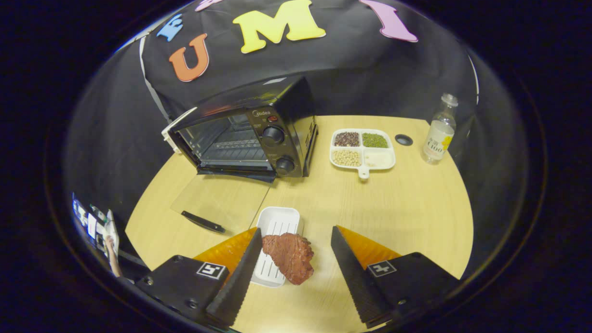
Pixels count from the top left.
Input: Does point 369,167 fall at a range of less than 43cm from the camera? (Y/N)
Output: Y
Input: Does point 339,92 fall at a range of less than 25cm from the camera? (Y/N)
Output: N
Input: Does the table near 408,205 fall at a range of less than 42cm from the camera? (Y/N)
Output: Y
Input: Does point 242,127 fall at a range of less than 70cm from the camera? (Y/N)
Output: Y
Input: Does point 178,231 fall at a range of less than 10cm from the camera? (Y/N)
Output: N
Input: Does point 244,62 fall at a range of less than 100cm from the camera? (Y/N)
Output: Y
